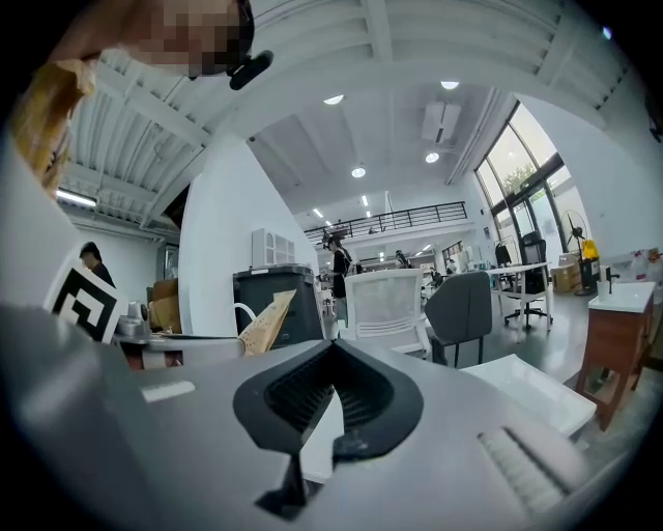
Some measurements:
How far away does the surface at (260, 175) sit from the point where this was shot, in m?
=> 2.801 m, roughly.
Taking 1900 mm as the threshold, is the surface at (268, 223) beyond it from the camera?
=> yes
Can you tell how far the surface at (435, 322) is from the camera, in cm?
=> 74.7 cm.
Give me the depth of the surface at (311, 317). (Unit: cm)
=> 108.0 cm, roughly.
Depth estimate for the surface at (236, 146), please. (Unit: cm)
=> Approximately 110.6 cm.
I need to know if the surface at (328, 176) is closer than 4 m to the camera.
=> no
